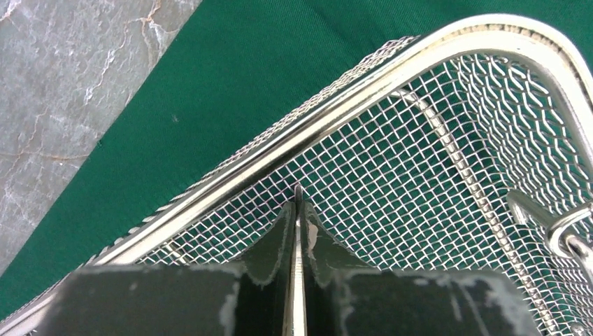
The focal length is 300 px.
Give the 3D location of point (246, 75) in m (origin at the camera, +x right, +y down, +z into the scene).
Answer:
(-0.024, -0.041, 0.134)

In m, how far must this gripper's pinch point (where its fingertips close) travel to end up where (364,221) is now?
0.037

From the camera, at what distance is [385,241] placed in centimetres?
16.1

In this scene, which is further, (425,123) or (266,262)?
(425,123)

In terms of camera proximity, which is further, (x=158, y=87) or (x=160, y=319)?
(x=158, y=87)

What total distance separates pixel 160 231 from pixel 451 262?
5.90 inches

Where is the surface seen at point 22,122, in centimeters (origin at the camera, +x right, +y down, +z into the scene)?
(-13.6, -2.3, 14.6)

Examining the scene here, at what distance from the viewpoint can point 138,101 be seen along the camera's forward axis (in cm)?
13.9

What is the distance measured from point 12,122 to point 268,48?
0.431 feet

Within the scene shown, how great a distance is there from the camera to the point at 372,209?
15.4 cm

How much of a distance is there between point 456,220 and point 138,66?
0.560ft

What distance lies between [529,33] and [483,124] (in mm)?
70

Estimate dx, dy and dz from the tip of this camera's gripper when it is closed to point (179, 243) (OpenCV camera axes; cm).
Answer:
(-6.5, 2.2, 1.5)

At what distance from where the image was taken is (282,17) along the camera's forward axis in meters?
0.124

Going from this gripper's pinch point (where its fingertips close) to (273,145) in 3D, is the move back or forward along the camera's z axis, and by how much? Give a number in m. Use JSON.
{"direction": "back", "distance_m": 0.071}

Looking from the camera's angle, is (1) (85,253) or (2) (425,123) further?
(1) (85,253)

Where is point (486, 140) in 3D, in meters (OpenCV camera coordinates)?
(0.084, -0.013, 0.136)

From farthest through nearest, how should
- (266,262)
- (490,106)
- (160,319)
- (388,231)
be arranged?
(388,231) > (490,106) > (266,262) > (160,319)

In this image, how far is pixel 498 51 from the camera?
6.8 centimetres

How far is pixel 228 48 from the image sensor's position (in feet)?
0.425

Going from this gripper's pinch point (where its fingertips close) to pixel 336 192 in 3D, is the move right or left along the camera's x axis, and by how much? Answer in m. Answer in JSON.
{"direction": "right", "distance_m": 0.019}

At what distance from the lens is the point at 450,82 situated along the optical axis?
12.7 cm

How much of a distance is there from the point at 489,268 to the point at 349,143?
111 mm

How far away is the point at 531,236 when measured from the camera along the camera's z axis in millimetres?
156

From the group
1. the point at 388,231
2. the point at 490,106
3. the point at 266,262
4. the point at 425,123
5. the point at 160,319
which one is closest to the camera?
the point at 160,319

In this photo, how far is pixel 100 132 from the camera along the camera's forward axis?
5.78 inches

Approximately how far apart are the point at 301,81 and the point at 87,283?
11.6cm
